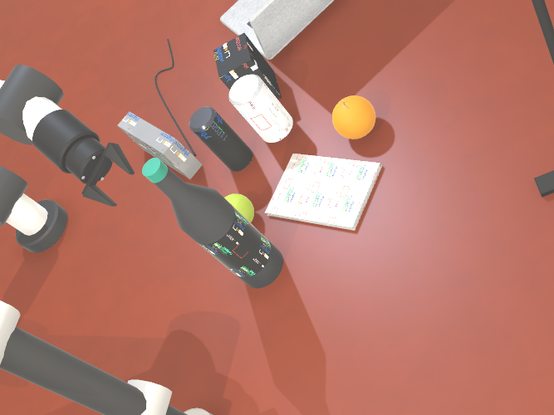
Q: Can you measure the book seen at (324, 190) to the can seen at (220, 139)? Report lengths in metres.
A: 0.21 metres
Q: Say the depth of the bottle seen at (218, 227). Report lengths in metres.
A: 1.11 metres
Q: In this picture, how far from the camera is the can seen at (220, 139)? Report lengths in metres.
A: 1.33 metres
